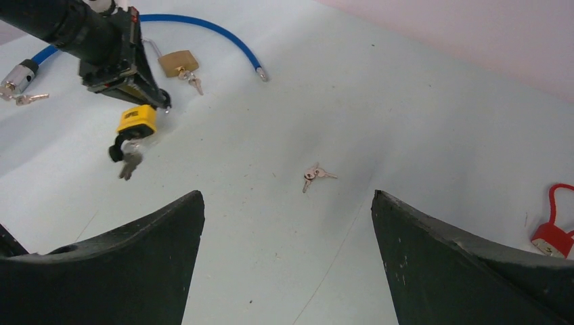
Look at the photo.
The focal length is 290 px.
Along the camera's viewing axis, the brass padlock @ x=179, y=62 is 19.4 inches out.
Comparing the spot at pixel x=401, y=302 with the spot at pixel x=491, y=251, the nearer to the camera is the spot at pixel x=491, y=251.
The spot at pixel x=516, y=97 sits 20.6 inches from the camera.
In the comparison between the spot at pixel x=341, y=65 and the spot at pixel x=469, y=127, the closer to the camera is the spot at pixel x=469, y=127.
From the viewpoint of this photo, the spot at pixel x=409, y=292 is 4.0 inches away.
